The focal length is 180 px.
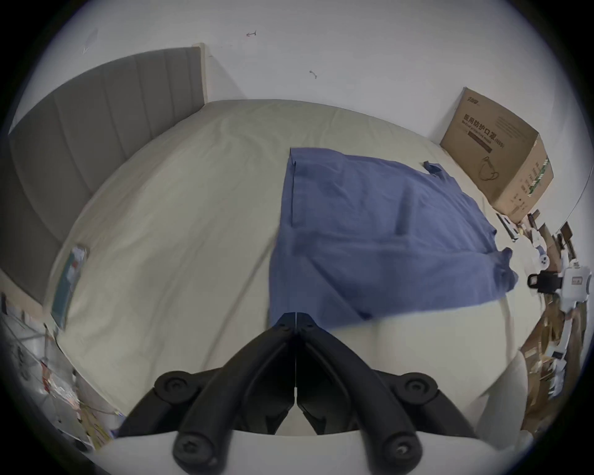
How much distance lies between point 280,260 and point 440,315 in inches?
9.44

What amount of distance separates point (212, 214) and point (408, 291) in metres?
0.299

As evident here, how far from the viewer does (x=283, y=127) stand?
18.10 inches

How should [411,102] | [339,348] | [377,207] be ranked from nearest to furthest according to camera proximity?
[339,348] < [377,207] < [411,102]

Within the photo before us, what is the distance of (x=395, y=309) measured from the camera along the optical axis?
18.4cm

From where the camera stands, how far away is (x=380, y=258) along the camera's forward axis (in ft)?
0.738

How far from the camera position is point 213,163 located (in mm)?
318

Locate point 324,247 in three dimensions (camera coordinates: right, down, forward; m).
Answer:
(0.035, 0.012, 0.225)

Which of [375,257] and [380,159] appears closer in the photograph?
[375,257]

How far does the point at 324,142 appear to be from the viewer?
42.1 centimetres

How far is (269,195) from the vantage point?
27.5 centimetres

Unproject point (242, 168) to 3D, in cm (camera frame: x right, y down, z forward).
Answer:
(-10.7, -13.7, 31.4)

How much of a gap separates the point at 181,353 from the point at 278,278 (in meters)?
0.139

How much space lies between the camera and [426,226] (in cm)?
28.4

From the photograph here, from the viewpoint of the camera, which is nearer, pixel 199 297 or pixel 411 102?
pixel 199 297

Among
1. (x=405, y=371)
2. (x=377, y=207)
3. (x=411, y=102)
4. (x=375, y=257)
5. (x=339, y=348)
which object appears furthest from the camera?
(x=411, y=102)

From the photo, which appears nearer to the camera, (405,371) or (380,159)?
(405,371)

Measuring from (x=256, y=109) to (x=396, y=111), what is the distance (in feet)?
2.557

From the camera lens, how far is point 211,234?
21.9cm

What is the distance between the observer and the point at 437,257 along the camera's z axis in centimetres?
24.4

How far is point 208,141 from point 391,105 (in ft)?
3.194

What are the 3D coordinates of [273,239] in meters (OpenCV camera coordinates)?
(-0.031, 0.002, 0.226)

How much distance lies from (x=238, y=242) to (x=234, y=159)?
0.701ft
